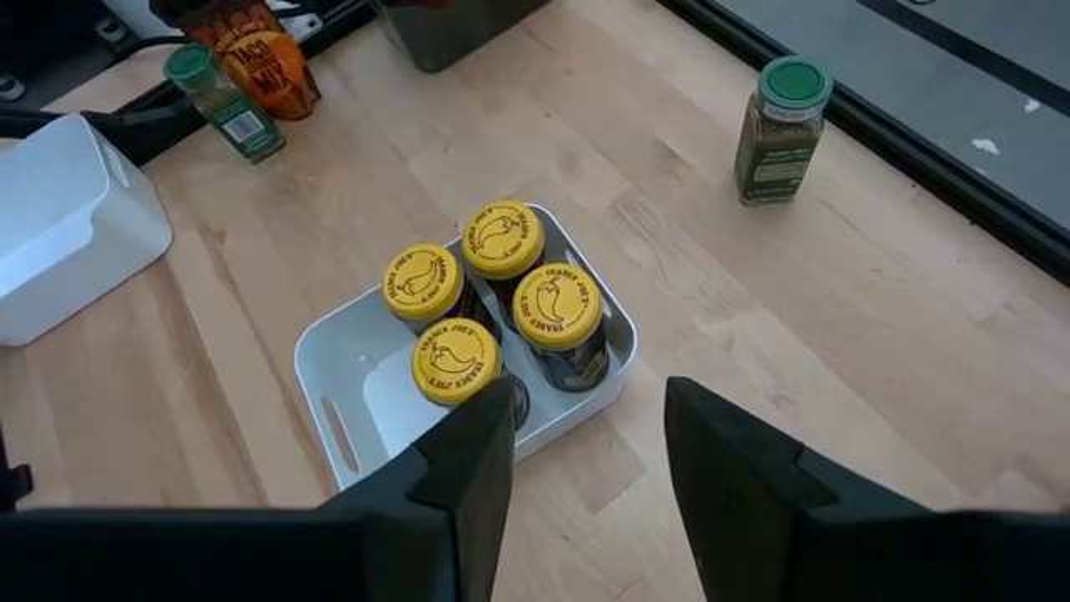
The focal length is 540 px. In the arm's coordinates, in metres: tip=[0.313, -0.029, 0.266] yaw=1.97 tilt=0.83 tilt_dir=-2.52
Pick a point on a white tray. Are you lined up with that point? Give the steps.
White tray: pixel (355, 348)
Spot straight below the gripper: (652, 510)
Gap right in the picture ≈ -0.203 m
Gap up in the picture ≈ 0.111 m
Picture right, in the arm's axes = (cos(yaw), sin(yaw)) = (cos(1.97), sin(1.97)) = (-0.389, 0.921)
Picture up, in the arm's axes = (-sin(yaw), cos(yaw)) = (-0.921, -0.389)
Move = gap right × picture right + gap up × picture up = -0.203 × (-0.389, 0.921) + 0.111 × (-0.921, -0.389) = (-0.023, -0.230) m
Goal = tip + move = (0.313, -0.029) + (-0.023, -0.230) = (0.290, -0.259) m
Length of the move = √((-0.023)² + (-0.230)²) = 0.231 m
Lined up (within 0.02 m)? 0.231 ≥ 0.02, so no
